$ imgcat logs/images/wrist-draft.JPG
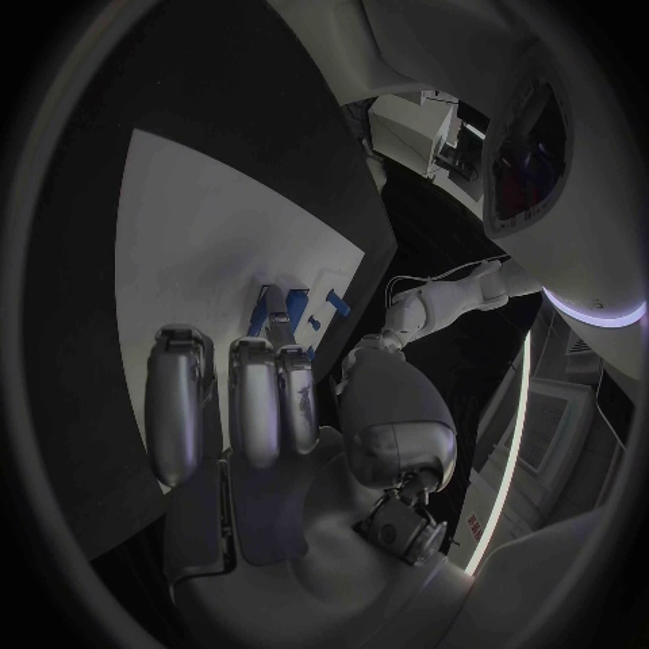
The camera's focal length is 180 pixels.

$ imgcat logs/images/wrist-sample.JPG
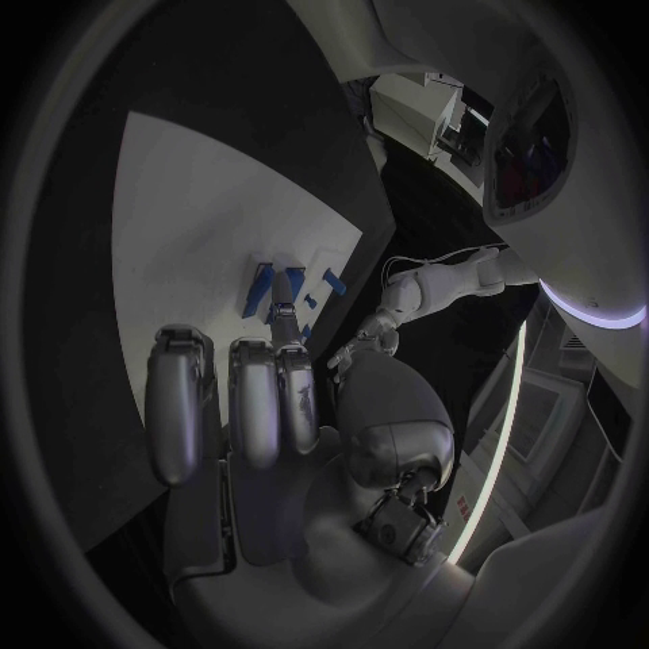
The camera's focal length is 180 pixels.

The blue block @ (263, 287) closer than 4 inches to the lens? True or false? False
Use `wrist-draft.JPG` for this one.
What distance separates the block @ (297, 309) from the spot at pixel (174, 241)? Around 5.2 inches
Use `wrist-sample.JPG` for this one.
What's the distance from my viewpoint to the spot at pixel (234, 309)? Around 7.1 inches
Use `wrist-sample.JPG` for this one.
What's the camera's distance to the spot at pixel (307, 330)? Around 15.1 inches
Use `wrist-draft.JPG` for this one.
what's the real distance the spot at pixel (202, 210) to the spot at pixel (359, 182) Around 8.2 inches
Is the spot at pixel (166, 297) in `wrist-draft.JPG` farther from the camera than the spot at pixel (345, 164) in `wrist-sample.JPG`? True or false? False
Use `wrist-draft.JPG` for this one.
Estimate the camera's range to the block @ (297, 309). Around 7.8 inches
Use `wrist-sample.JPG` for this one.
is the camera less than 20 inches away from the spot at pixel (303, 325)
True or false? True
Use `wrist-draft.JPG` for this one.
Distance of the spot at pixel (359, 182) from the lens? Around 8.7 inches
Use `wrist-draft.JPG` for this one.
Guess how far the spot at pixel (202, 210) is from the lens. Around 3.7 inches
